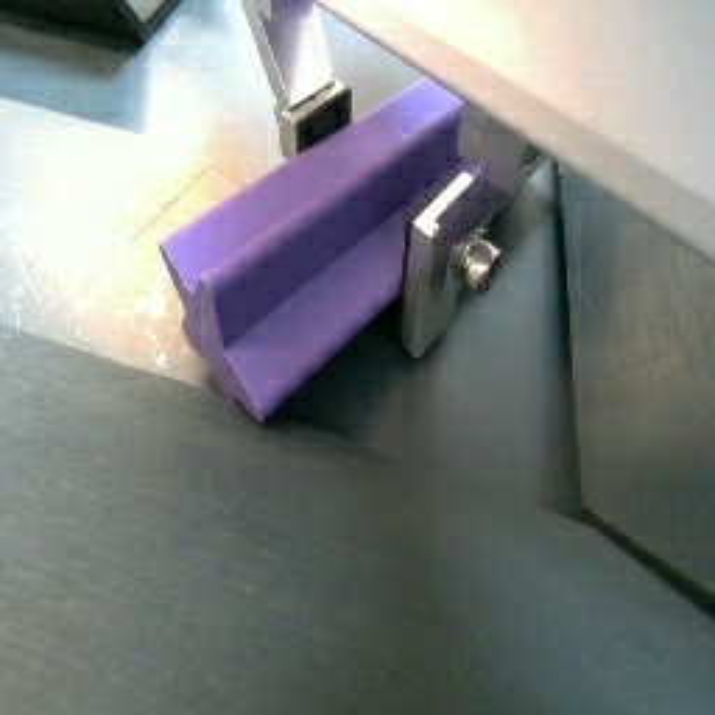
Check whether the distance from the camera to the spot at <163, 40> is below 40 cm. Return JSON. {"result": true}
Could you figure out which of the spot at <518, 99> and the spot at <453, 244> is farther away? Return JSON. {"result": "spot at <453, 244>"}
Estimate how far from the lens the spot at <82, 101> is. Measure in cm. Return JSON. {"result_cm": 19.4}
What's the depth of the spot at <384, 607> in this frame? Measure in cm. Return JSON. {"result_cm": 6.1}
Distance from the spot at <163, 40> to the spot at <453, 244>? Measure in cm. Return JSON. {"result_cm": 19.0}
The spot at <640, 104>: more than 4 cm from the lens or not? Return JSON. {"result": true}
